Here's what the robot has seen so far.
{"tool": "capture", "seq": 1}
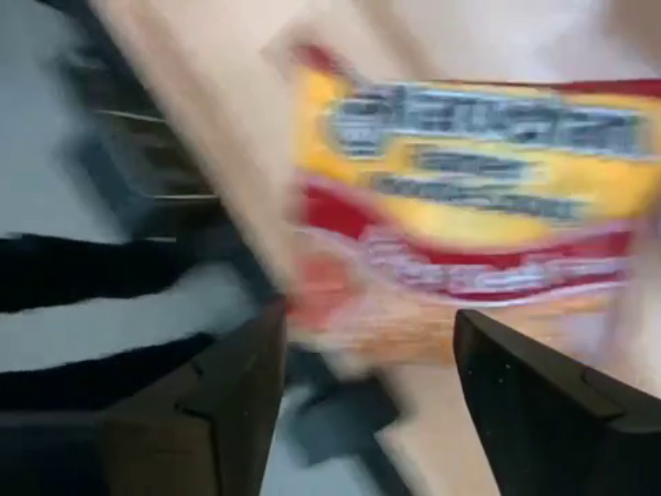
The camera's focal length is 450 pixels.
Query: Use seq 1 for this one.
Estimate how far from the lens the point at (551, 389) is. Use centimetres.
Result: Around 6.7 cm
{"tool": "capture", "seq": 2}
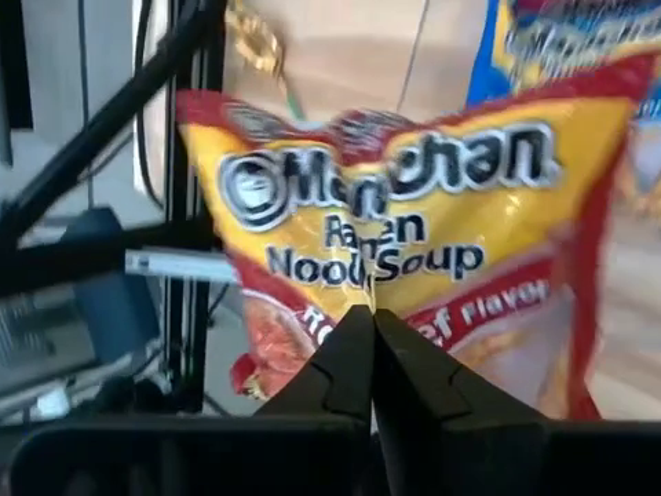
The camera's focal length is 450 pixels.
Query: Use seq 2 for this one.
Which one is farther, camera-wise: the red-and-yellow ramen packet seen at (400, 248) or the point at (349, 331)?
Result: The red-and-yellow ramen packet seen at (400, 248)
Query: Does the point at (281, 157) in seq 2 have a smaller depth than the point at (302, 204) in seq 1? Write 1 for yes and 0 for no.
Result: 1
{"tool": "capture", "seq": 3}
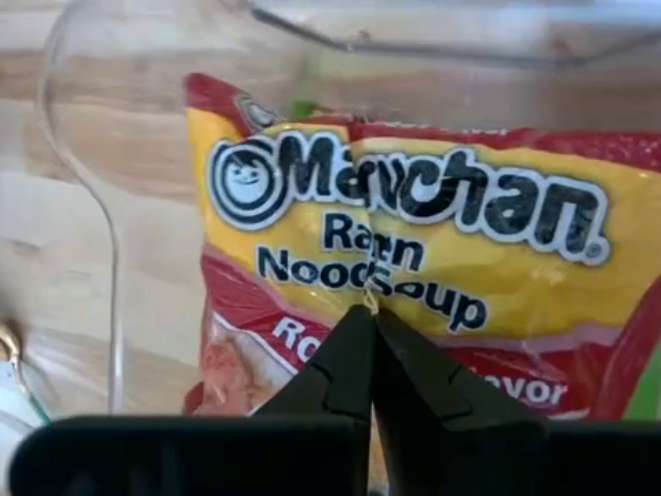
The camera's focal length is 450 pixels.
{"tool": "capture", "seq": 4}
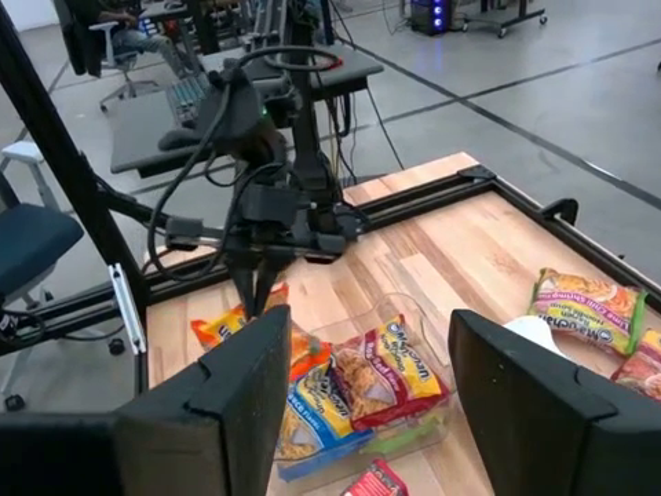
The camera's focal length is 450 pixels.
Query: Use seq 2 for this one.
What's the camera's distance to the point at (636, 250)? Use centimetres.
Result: Around 26.1 cm
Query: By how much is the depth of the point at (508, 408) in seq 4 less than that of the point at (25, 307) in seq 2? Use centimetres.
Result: 159.4 cm
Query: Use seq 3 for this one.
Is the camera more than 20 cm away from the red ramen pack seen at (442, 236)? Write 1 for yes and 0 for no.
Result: 0
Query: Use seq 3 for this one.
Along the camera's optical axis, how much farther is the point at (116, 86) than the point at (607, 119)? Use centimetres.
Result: Around 8.6 cm
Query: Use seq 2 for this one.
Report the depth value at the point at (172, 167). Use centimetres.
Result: Around 52.4 cm
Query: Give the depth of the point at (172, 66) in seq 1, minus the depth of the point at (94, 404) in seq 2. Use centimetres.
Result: -34.6 cm
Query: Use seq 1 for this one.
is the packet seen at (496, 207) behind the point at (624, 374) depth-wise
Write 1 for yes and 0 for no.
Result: 0
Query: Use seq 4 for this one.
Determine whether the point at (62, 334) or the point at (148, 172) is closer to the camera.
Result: The point at (62, 334)
